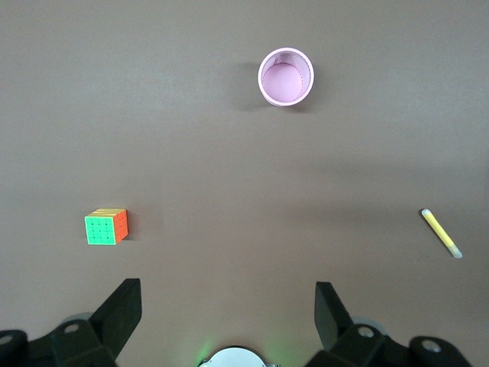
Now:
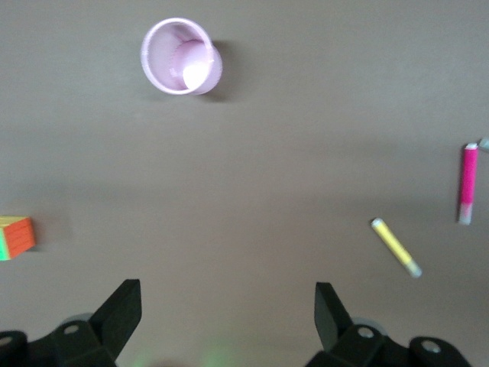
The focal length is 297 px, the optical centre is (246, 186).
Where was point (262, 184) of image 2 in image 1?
[332, 180]
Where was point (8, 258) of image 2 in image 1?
[115, 243]
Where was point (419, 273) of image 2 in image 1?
[460, 255]
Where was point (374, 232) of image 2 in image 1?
[424, 220]
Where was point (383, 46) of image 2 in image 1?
[433, 70]
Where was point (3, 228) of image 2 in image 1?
[113, 217]
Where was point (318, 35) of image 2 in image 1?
[382, 61]
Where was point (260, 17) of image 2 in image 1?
[337, 47]
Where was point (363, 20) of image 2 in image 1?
[418, 50]
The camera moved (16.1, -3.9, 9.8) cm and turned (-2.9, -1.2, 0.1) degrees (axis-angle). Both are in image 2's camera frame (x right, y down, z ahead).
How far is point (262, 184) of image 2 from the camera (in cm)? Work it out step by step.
Match in image 1: (332, 180)
Lens distortion: small
Corrected for the turn = (332, 180) rotated by (2.9, 1.2, -0.1) degrees = (339, 165)
Shift in x = 339 - 262 = 77 px
Pixels from centre = 339 - 246 = 93 px
Depth = (focal length * move right - pixels from centre * move ahead) / shift = (297 * 16.1 - 93 * 9.8) / 77 = (4781.7 - 911.4) / 77 = 3870.3 / 77 = 50.3 cm
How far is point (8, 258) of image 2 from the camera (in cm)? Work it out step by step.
Match in image 1: (115, 243)
Lens distortion: small
Corrected for the turn = (115, 243) rotated by (2.9, 1.2, -0.1) degrees = (124, 227)
Shift in x = 124 - 8 = 116 px
Pixels from centre = 124 - 246 = -122 px
Depth = (focal length * move right - pixels from centre * move ahead) / shift = (297 * 16.1 - (-122) * 9.8) / 116 = (4781.7 - (-1195.6)) / 116 = 5977.3 / 116 = 51.5 cm
